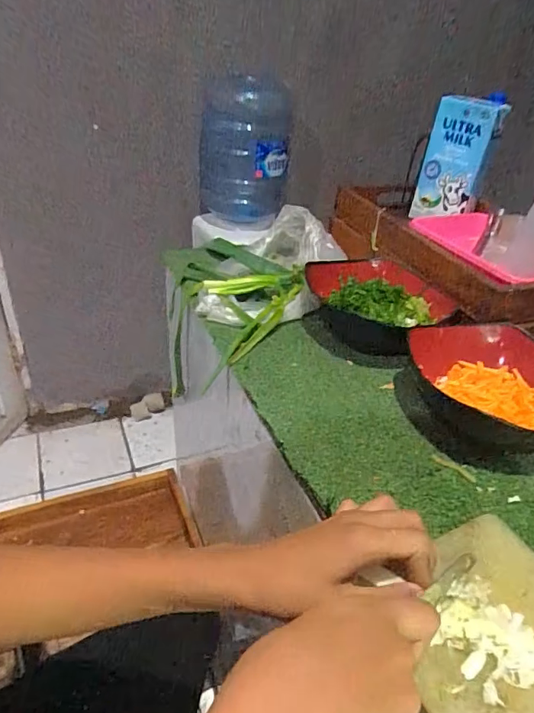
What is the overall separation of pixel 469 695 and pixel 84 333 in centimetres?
173.6

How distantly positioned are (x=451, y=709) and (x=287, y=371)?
13.77 inches

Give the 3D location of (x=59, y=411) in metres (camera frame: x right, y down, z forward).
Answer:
(-0.834, 0.219, 1.892)

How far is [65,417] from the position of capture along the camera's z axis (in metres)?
1.886

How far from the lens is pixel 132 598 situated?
31.4 centimetres

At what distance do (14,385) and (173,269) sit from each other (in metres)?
1.283

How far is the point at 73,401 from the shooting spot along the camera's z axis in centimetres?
190.0

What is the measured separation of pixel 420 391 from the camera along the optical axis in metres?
0.547

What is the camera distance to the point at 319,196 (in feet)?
4.899

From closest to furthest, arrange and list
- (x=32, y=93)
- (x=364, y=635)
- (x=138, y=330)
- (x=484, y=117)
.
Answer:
(x=364, y=635) < (x=484, y=117) < (x=32, y=93) < (x=138, y=330)

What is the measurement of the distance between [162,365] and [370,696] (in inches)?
67.94

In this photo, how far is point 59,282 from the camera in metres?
1.643

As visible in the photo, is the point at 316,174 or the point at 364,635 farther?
the point at 316,174

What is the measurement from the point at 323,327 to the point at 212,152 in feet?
3.271

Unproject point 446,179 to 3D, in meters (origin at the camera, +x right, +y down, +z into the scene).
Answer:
(0.320, -0.316, 0.839)

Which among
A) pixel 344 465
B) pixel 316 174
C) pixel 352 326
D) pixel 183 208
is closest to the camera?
pixel 344 465

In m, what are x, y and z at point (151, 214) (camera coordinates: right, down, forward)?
(-0.387, -0.474, 1.580)

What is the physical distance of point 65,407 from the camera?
189.0 cm

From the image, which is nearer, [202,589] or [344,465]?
[202,589]

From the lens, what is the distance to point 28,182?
1.340 m

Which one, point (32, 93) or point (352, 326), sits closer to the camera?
point (352, 326)

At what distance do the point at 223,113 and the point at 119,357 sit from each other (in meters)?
0.970

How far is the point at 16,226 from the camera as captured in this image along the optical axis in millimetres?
1429
